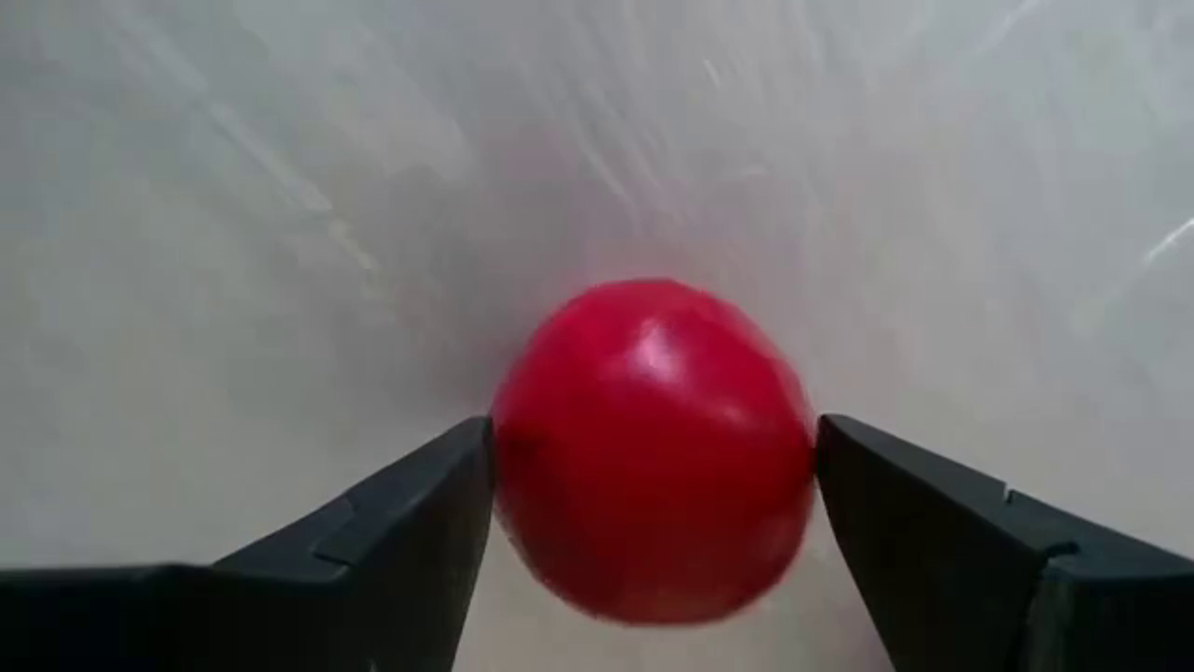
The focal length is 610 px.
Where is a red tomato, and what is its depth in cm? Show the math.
Pixel: (653, 419)
Edges: (652, 280), (652, 622)
Size in pixels = 622 - 280 = 342 px
Actual size: about 6.4 cm
Depth = focal length * actual size / size in pixels = 610 * 6.4 / 342 = 11.4 cm
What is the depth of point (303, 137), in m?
0.137
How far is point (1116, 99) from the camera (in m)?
0.161
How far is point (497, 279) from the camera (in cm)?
14.9
